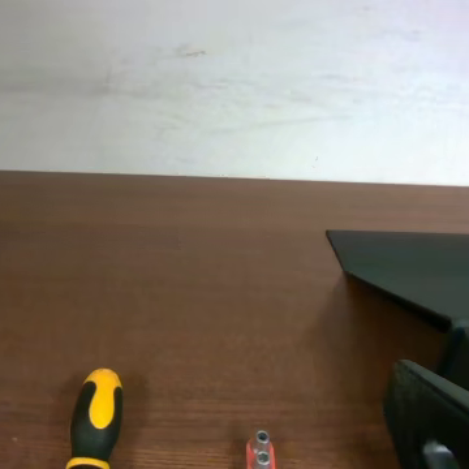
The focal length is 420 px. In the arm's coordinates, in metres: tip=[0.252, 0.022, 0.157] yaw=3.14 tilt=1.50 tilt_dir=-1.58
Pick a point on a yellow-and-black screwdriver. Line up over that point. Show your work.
Yellow-and-black screwdriver: at (98, 411)
Going straight down, the gripper lands: below the image
Offset right in the image ≈ -0.048 m
Offset up in the image ≈ 0.097 m
Image right, in the arm's axes = (cos(yaw), sin(yaw)) = (cos(3.14), sin(3.14)) = (-1.000, 0.002)
Image up, in the arm's axes = (-sin(yaw), cos(yaw)) = (-0.002, -1.000)
Move = offset right × image right + offset up × image up = -0.048 × (-1.000, 0.002) + 0.097 × (-0.002, -1.000) = (0.048, -0.097) m
Target = tip + move = (0.252, 0.022) + (0.048, -0.097) = (0.300, -0.075) m
Length of the move = √(0.048² + (-0.097)²) = 0.108 m
Already lined up (within 0.02 m)? 0.108 ≥ 0.02, so no
